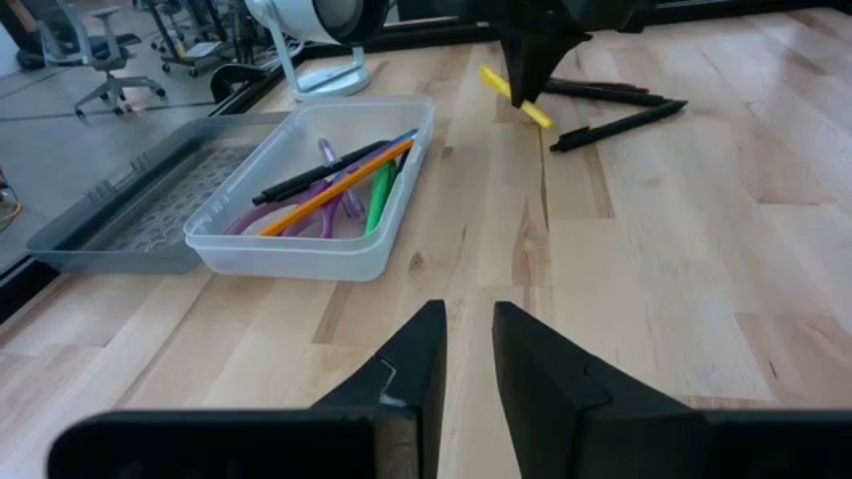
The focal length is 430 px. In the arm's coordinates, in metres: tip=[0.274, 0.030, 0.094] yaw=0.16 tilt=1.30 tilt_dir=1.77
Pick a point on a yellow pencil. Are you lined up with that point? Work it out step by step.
Yellow pencil: pixel (535, 116)
Where the gripper would land if lowered vertically: below the picture
Error right in the picture ≈ 0.078 m
Error up in the picture ≈ 0.315 m
Picture right, in the arm's axes = (cos(yaw), sin(yaw)) = (cos(0.16), sin(0.16)) = (0.987, 0.159)
Picture up, in the arm's axes = (-sin(yaw), cos(yaw)) = (-0.159, 0.987)
Move = error right × picture right + error up × picture up = 0.078 × (0.987, 0.159) + 0.315 × (-0.159, 0.987) = (0.027, 0.323) m
Goal = tip + move = (0.274, 0.030) + (0.027, 0.323) = (0.301, 0.353) m
Distance to move = √(0.027² + 0.323²) = 0.324 m
Lined up (within 0.02 m)? 0.324 ≥ 0.02, so no
